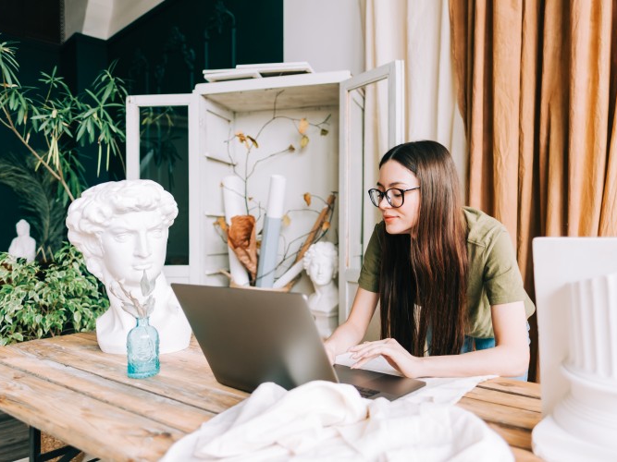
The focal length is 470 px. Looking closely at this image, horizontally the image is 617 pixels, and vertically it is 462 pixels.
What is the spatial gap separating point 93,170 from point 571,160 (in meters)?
4.27

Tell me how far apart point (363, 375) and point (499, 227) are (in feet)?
2.20

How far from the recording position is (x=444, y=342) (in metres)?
1.50

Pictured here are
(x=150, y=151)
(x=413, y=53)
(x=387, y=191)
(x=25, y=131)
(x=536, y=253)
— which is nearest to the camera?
(x=536, y=253)

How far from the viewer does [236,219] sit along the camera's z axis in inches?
114

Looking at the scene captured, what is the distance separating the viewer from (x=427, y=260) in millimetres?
1485

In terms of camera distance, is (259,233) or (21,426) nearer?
(21,426)

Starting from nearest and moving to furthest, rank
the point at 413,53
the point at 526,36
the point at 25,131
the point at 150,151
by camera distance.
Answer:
the point at 526,36 → the point at 413,53 → the point at 150,151 → the point at 25,131

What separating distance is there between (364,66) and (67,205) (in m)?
3.24

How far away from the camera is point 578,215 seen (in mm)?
1832

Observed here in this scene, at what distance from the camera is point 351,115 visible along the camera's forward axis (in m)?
2.51

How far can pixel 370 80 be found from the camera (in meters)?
2.33

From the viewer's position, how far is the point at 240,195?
3209mm

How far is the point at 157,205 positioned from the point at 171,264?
1.57 metres

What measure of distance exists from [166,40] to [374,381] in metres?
3.74

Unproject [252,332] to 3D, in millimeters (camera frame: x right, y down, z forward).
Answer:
(-109, 200, 940)

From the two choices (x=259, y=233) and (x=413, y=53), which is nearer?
(x=413, y=53)

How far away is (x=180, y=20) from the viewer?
12.6 ft

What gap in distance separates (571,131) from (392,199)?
2.88 feet

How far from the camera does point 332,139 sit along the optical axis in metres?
3.07

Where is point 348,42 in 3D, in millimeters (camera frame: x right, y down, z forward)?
(244, -1152, 2896)

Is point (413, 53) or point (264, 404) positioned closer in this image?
point (264, 404)

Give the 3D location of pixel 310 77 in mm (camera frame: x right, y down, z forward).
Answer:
(11, -839, 2585)
